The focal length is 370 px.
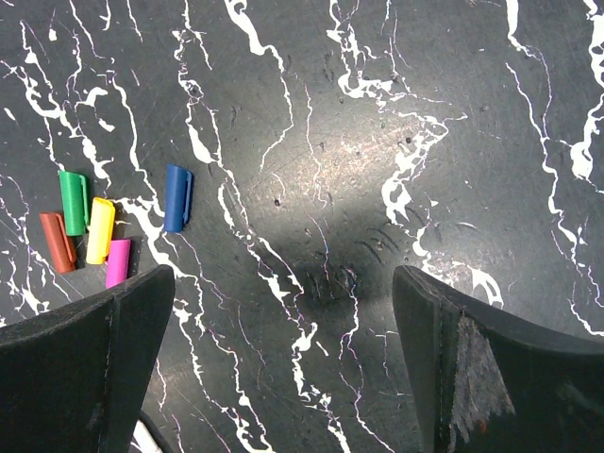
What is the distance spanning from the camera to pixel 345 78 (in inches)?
8.65

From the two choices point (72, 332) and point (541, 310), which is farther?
point (541, 310)

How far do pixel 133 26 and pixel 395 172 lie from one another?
0.614 feet

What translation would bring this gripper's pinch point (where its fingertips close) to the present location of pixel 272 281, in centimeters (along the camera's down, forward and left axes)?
(1.6, 8.5, 1.1)

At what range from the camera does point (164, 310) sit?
0.137 meters

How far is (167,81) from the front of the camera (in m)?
0.231

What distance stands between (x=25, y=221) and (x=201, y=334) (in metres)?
0.143

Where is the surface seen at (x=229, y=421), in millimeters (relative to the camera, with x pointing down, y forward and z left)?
(127, 244, 48)

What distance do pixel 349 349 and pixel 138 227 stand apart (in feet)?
0.513

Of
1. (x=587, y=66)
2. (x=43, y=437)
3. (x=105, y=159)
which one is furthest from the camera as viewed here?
(x=105, y=159)

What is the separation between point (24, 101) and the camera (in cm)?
24.3

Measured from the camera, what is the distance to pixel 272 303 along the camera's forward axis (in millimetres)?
235

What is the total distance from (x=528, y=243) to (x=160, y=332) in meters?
0.203

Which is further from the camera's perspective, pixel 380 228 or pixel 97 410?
pixel 380 228

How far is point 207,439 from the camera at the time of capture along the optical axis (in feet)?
0.810

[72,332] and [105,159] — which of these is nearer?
[72,332]

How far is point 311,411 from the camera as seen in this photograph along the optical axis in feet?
0.779

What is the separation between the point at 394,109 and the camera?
218mm

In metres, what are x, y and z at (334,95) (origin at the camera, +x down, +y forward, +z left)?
(-0.080, 0.221, -0.019)

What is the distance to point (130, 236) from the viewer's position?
24.2 centimetres

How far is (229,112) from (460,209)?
15.1 centimetres

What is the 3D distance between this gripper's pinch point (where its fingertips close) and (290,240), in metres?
0.082

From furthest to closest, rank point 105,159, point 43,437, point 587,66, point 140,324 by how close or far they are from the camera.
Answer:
point 105,159
point 587,66
point 140,324
point 43,437

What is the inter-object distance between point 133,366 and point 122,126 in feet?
0.585

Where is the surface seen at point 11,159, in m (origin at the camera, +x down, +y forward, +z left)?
(-0.048, 0.246, 0.195)

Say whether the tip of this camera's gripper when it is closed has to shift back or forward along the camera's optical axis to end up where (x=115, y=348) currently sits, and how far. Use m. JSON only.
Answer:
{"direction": "back", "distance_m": 0.050}

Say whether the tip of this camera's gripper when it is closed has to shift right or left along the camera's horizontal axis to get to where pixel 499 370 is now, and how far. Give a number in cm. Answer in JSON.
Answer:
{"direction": "right", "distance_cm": 4.7}
